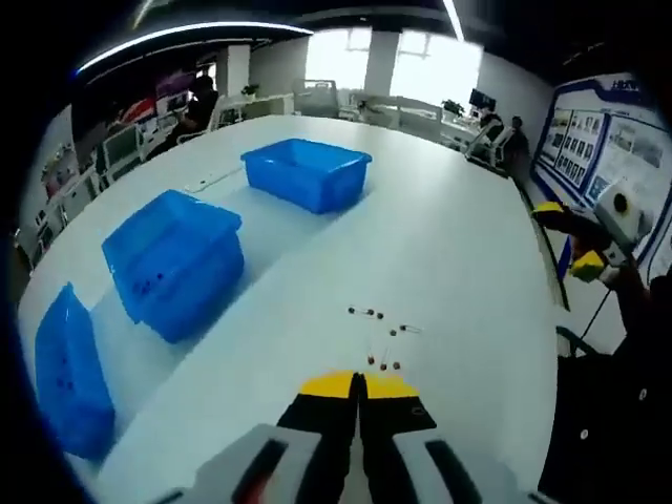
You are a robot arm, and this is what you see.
**Let me check the distance from point 228,281 to the white tabletop at 452,252. (in meters)**
My estimate is 0.244 m.

**Distance to point 490,215 exceeds distance to point 228,281 by how much? (in meters)**
My estimate is 0.162 m.

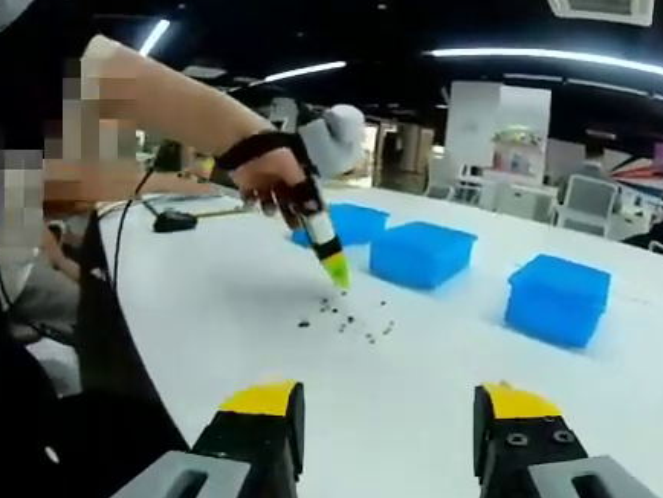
**Let me check the distance from the bins at 422,255 to the resistors at 303,324. (in meters)**
My estimate is 0.187 m.

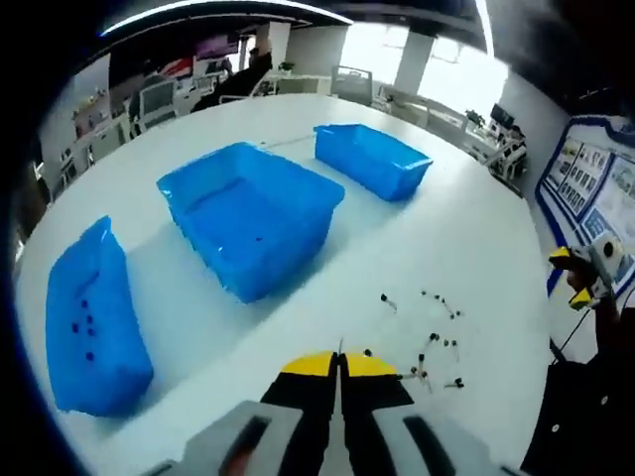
**Let me check the distance from the dozen loose resistors at 435,337 to point 201,373. (in meters)**
My estimate is 0.188 m.

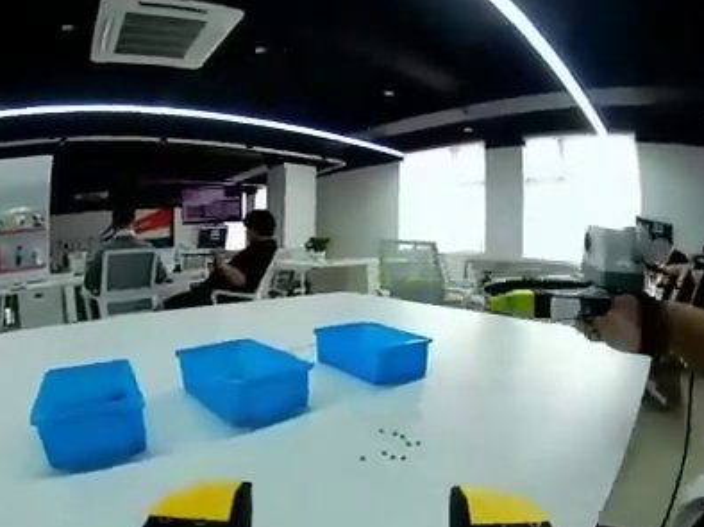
**Let me check the distance from point 628,231 to the resistors at 395,452. (in meters)**
My estimate is 0.332 m.

